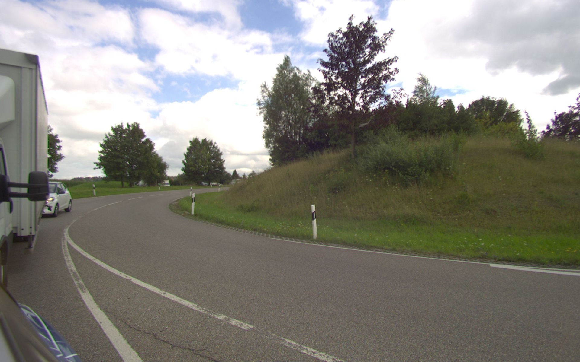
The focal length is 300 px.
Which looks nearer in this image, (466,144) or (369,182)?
(369,182)

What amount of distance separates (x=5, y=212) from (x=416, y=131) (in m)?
24.9

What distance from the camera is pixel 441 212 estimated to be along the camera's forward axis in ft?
37.6

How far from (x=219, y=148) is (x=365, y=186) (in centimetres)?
6144

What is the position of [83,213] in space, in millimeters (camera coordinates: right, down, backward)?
(-9952, 1607, -14876)

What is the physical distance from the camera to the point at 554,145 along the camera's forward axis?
16487mm

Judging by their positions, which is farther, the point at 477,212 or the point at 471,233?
the point at 477,212

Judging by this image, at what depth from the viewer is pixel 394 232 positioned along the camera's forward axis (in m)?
10.5

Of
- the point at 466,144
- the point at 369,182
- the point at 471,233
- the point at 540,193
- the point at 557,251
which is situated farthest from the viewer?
the point at 466,144

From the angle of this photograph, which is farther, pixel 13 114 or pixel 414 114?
pixel 414 114

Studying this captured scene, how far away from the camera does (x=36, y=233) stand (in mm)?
4967

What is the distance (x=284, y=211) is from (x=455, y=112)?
716 inches

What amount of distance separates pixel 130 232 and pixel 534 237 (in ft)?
40.9

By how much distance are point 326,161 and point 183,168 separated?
182 feet

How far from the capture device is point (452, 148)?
1409cm

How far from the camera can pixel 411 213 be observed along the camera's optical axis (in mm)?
11519

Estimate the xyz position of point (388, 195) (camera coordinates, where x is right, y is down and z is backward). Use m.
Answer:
(4.54, 0.67, -13.29)

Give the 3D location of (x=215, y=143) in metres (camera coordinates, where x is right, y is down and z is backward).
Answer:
(-16.90, -8.53, -73.10)

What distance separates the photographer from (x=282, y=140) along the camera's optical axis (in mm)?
28248

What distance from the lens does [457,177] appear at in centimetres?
1317

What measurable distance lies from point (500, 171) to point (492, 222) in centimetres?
414

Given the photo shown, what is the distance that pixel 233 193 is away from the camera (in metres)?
24.1

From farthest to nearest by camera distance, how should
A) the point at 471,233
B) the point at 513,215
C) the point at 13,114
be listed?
the point at 513,215, the point at 471,233, the point at 13,114
